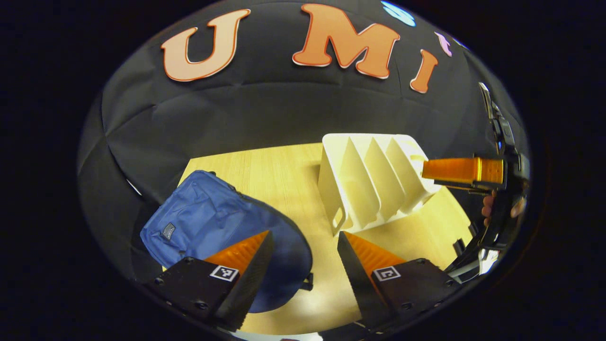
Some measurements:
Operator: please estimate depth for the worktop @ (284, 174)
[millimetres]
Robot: about 554 millimetres
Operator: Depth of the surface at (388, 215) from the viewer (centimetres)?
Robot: about 39.1 centimetres
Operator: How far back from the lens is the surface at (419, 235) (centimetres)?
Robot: about 36.5 centimetres
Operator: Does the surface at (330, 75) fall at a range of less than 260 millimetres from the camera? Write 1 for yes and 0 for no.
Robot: 0
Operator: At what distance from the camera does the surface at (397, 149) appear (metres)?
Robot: about 0.411 metres
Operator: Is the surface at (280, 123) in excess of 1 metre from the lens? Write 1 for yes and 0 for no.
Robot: 0
